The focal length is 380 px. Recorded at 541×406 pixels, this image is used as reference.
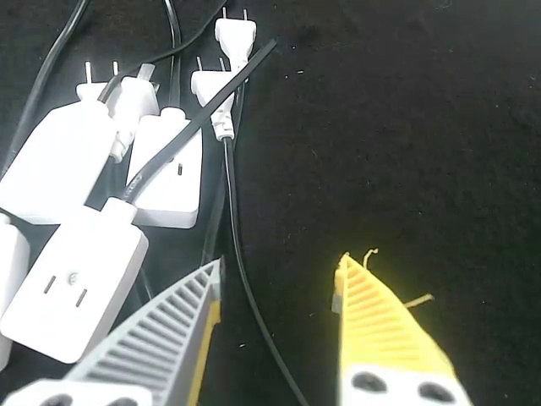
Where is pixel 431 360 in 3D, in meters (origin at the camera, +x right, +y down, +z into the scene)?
(0.035, 0.034, 0.080)

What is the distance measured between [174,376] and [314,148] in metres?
0.160

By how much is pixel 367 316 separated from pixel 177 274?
95 mm

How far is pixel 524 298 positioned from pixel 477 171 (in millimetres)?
77

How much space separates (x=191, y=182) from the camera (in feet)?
0.549

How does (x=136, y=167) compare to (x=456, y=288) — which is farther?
(x=456, y=288)

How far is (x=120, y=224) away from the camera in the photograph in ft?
0.484

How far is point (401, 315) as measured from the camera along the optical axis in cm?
9.5

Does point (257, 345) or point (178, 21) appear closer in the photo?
point (257, 345)

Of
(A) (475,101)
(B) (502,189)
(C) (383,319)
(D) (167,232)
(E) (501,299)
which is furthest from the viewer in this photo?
(A) (475,101)

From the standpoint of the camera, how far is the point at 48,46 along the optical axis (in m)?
0.206

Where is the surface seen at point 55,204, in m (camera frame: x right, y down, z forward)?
(-0.079, 0.002, 0.149)

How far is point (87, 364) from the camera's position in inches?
3.09

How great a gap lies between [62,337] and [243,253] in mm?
80

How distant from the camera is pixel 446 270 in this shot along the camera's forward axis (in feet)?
0.658

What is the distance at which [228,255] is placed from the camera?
0.578ft

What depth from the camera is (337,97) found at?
238 millimetres
